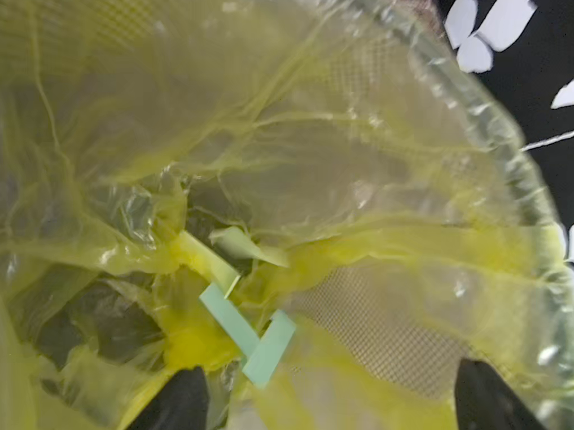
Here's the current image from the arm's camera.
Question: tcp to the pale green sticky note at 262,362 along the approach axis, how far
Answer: Along where the gripper points, the separation between its tips and the pale green sticky note at 262,362 is 12.8 cm.

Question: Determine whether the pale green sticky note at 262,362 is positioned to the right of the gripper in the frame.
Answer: No.

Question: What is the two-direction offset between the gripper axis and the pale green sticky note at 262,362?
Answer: Aligning the claw with the pale green sticky note at 262,362 in the gripper frame takes 4.4 cm left and 15.8 cm down.

